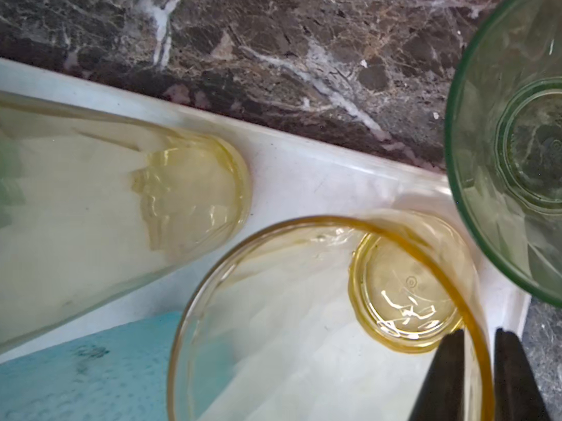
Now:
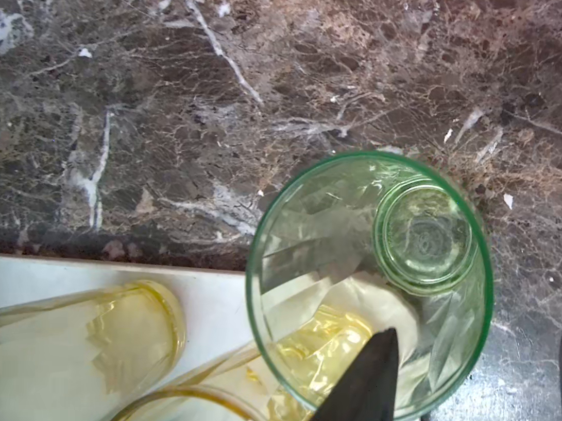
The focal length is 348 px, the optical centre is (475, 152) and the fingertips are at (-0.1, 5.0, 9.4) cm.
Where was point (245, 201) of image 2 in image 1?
[344, 69]
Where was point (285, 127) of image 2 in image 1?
out of view
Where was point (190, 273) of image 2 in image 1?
[270, 135]
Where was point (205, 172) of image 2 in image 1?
[302, 26]
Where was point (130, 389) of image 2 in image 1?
[177, 252]
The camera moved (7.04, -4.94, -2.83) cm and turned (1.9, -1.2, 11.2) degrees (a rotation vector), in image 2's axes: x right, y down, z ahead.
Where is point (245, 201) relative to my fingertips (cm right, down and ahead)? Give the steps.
Same point in image 1: (344, 69)
Lens distortion: small
With the camera's turn undone = (344, 69) rotated by (-1.9, 1.2, -11.2) degrees = (341, 107)
Disparity in x = 341 - 245 = 96 px
Pixels from centre = 341 - 475 = -134 px
Depth = (focal length * move right - pixels from centre * move ahead) / disparity = (348 * 7.04 - (-134) * (-2.83)) / 96 = (2449.92 - 379.22) / 96 = 2070.7 / 96 = 21.6 cm
Right of the camera ~ -14.3 cm
Down from the camera ~ 2.8 cm
Offset = (right, down, depth) - fingertips = (-14.3, 2.8, 21.6) - (-0.1, 5.0, 9.4) = (-14.2, -2.2, 12.2) cm
Would closing now pinch that exact spot? no
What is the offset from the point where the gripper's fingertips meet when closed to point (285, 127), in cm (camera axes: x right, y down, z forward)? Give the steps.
Same point in image 1: out of view, so can't triangulate
Depth by eye ~ 21.4 cm
Right of the camera = (x - centre x) * depth / focal length = (285 - 475) * 21.4 / 348 = -11.7 cm
Down from the camera = (y - centre y) * depth / focal length = (127 - 152) * 21.4 / 348 = -1.5 cm
Offset = (right, down, depth) - fingertips = (-11.7, -1.5, 21.4) - (-0.1, 5.0, 9.4) = (-11.6, -6.5, 12.0) cm
Would closing now pinch that exact spot? no
